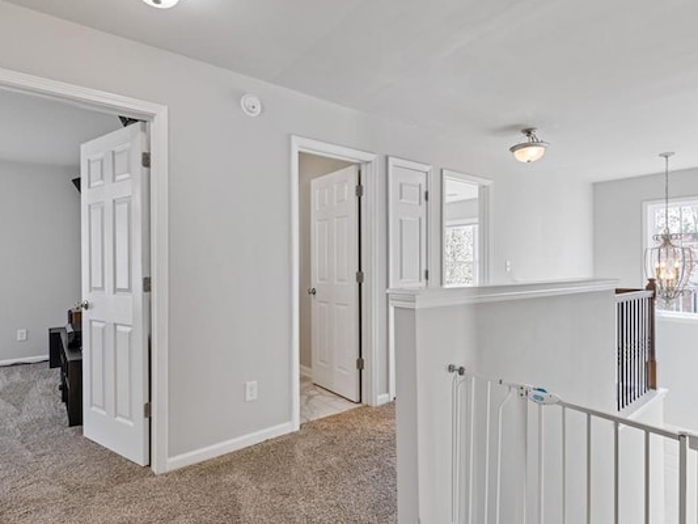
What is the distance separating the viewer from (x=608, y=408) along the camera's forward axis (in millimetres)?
3337

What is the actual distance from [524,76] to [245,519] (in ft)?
10.0

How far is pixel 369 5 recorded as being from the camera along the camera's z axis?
1.94 m

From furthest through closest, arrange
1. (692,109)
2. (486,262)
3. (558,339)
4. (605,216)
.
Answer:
1. (605,216)
2. (486,262)
3. (692,109)
4. (558,339)

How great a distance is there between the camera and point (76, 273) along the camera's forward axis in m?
5.30

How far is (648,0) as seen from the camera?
1966 mm

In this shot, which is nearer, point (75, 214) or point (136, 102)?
point (136, 102)

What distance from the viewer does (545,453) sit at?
107 inches

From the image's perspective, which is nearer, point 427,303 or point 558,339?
point 427,303

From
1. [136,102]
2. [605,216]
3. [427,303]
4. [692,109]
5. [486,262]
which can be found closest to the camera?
[427,303]

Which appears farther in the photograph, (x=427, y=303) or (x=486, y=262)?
(x=486, y=262)

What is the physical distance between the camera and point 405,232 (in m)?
3.62

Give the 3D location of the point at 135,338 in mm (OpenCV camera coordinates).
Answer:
(-1249, 447, 2310)

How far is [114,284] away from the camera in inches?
97.0

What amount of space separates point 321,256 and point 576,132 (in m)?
2.69

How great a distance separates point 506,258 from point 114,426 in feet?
13.3

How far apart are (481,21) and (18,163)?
5530 millimetres

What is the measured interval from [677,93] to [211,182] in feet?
11.0

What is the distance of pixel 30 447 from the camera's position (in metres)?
2.52

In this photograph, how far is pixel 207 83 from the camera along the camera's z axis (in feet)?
8.07

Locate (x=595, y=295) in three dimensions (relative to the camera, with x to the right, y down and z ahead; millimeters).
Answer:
(1795, 245, 3098)

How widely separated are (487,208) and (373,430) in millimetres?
2778

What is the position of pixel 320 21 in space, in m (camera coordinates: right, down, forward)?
(-0.15, -1.21, 2.06)
